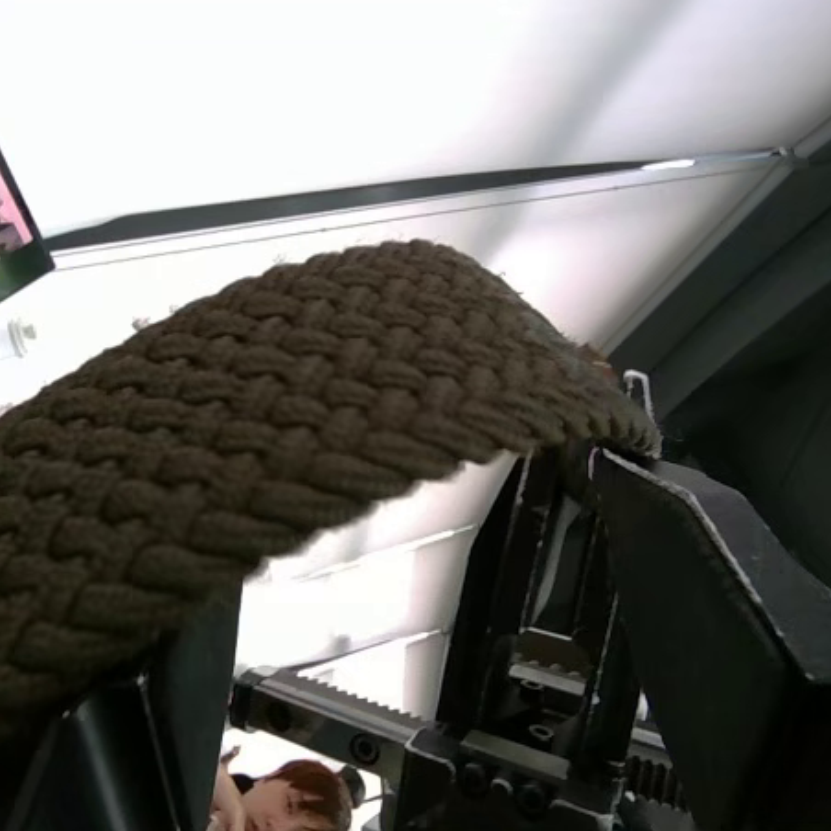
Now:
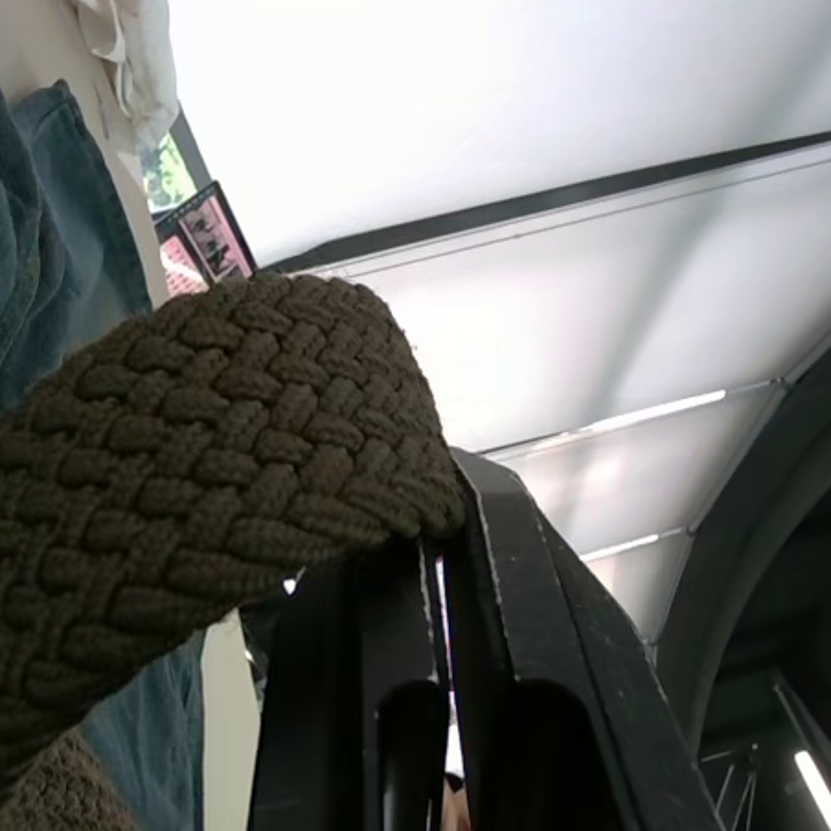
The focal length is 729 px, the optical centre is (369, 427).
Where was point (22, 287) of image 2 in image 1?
out of view
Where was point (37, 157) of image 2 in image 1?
out of view
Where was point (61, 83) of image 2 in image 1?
out of view
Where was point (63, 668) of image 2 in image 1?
on the gripper
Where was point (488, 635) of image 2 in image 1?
on the gripper
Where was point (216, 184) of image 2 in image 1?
out of view
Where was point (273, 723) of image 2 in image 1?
on the gripper
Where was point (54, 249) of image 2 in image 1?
out of view
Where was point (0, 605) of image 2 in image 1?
on the gripper
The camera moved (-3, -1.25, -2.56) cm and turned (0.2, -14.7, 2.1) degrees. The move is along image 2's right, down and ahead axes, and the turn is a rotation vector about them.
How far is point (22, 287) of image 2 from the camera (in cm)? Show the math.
Match in image 1: out of view, so can't triangulate
Depth ≈ 27.9 cm
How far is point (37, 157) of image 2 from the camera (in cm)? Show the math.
Match in image 1: out of view, so can't triangulate
Depth ≈ 36.0 cm
